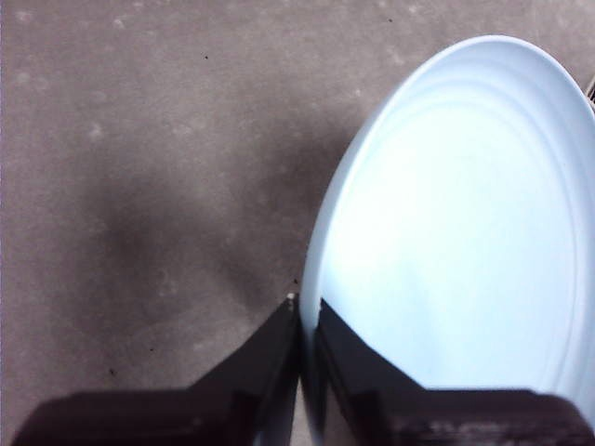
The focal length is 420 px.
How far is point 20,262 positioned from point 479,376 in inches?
12.17

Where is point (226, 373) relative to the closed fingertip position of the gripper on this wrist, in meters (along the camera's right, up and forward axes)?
(-0.016, -0.003, -0.048)

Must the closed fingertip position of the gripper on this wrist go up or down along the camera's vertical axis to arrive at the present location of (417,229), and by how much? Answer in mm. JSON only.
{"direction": "up", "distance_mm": 25}

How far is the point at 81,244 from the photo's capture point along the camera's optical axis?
320 mm

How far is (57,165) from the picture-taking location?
1.118 feet

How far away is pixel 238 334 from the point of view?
1.040 ft

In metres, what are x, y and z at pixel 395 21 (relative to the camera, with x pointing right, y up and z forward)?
(0.107, 0.238, 0.499)

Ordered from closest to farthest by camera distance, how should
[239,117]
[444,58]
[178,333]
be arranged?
[444,58], [178,333], [239,117]

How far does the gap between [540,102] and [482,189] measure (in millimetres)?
51

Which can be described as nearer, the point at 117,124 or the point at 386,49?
the point at 117,124

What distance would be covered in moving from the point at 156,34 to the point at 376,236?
359 millimetres

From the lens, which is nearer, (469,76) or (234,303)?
(469,76)

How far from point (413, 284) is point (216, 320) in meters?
0.187

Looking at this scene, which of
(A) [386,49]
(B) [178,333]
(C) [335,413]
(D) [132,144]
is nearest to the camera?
(C) [335,413]

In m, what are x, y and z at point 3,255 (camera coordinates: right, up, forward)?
(-0.217, -0.023, 0.305)

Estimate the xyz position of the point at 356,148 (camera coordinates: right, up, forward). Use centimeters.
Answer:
(1.5, 2.3, 12.6)

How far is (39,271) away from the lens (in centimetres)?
30.6

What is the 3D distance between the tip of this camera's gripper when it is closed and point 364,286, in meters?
0.034

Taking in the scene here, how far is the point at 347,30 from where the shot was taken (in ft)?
1.562

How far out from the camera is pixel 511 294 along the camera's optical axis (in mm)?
210

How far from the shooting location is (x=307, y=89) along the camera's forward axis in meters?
0.429

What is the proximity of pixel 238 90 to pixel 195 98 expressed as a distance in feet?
0.138

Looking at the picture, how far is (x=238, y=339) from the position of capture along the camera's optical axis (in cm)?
31.6

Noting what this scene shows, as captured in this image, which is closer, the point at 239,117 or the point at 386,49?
the point at 239,117

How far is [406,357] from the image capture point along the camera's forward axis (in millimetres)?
172

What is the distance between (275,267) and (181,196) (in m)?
0.099

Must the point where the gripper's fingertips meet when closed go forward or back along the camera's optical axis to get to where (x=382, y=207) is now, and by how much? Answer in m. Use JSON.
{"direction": "forward", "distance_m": 0.031}
